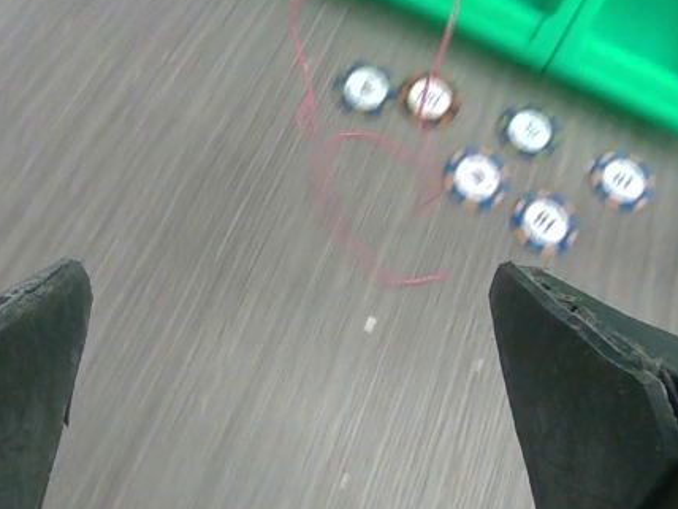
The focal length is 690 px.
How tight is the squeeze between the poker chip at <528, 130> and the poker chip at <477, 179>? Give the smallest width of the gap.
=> 0.015 m
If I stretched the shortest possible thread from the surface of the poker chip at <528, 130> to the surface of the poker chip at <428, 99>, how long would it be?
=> 0.029 m
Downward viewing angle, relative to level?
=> 66 degrees
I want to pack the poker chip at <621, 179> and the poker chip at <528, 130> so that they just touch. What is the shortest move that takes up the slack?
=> 0.027 m
